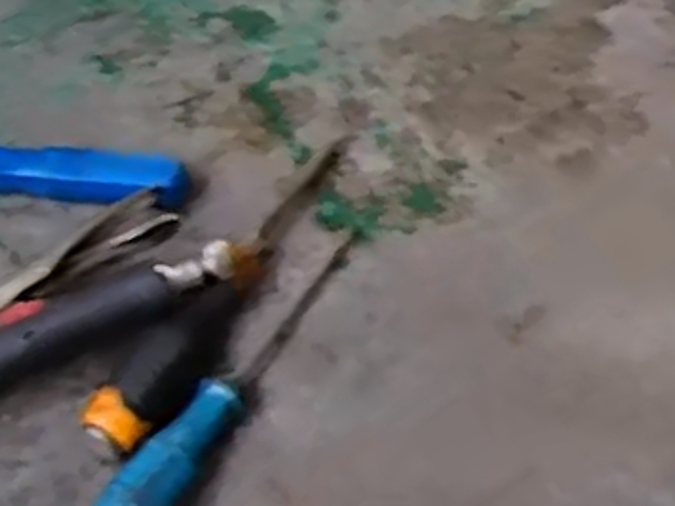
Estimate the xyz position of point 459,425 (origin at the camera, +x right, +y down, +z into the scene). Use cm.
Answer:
(5.4, 7.7, 55.6)

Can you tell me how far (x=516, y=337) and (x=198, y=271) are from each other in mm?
152

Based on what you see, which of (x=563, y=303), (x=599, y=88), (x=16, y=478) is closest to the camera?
(x=16, y=478)

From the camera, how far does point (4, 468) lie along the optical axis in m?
0.53

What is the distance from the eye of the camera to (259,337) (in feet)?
1.85

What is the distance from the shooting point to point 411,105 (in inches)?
25.20

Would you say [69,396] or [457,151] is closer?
[69,396]

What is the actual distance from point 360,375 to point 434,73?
0.596ft

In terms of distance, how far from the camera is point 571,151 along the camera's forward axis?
0.63 meters

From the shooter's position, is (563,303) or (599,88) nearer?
(563,303)

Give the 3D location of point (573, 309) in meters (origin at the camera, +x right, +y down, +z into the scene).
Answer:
(0.110, 0.026, 0.583)

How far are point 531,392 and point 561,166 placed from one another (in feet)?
0.41

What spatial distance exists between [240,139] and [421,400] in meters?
0.16

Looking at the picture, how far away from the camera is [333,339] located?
568mm

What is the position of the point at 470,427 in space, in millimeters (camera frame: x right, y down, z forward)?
(59, 78, 557)

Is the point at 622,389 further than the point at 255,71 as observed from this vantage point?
No

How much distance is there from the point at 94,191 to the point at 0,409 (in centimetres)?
11.0

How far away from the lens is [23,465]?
0.53 meters

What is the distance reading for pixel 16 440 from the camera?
53.2 centimetres

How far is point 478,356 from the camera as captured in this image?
571 millimetres

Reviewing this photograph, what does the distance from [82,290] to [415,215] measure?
168 millimetres

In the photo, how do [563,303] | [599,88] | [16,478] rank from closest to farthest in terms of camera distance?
[16,478] → [563,303] → [599,88]

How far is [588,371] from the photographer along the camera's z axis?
1.876 ft
